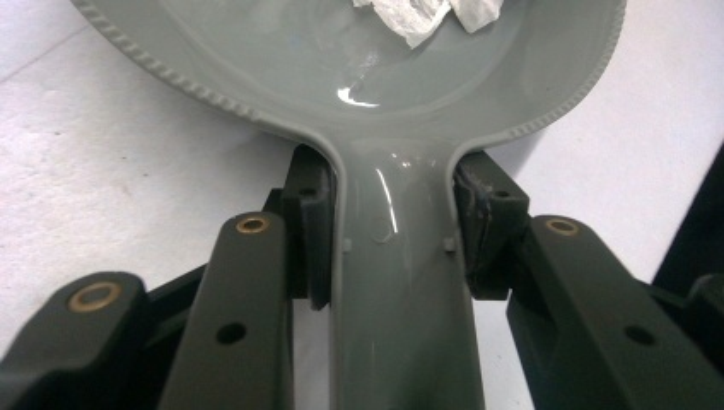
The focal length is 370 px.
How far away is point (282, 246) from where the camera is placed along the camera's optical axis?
0.07 m

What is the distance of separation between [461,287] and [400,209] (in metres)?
0.02

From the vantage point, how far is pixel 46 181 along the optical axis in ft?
0.32

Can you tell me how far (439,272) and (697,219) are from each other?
0.17 m

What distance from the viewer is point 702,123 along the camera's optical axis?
163mm

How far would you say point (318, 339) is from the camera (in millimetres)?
106

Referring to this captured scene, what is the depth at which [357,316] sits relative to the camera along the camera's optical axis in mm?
79

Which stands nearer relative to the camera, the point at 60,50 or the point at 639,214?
the point at 60,50

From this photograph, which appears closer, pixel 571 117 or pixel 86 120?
pixel 86 120

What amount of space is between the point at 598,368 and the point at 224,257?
6.0cm

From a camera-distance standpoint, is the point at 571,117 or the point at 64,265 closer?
the point at 64,265

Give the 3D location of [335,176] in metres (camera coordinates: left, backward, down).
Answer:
(0.006, -0.089, -0.007)

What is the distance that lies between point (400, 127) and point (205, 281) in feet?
0.23

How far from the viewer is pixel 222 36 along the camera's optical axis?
107mm

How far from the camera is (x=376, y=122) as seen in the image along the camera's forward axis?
109 millimetres

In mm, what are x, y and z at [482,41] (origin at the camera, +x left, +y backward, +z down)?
(-42, -129, -57)

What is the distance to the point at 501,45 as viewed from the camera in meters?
0.13

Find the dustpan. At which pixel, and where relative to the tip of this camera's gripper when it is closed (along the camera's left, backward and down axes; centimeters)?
[342,58], offset (1.1, -0.8, -4.1)
